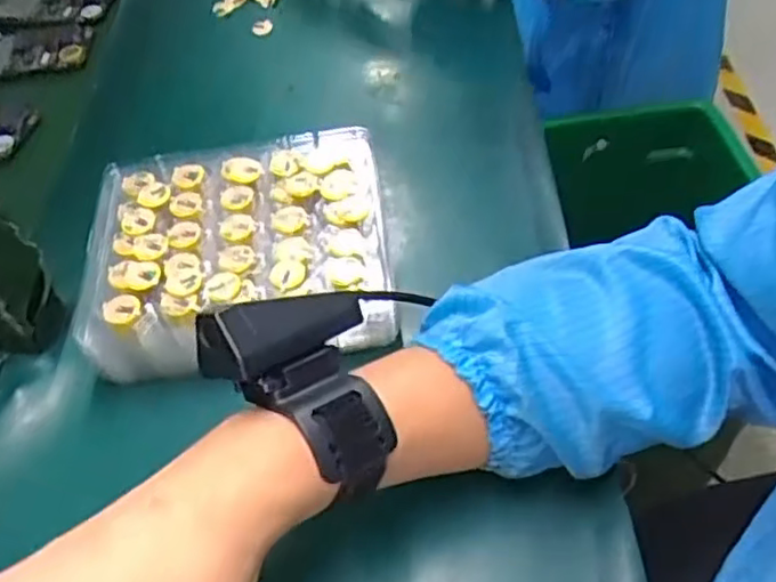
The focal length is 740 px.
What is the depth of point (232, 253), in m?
0.427
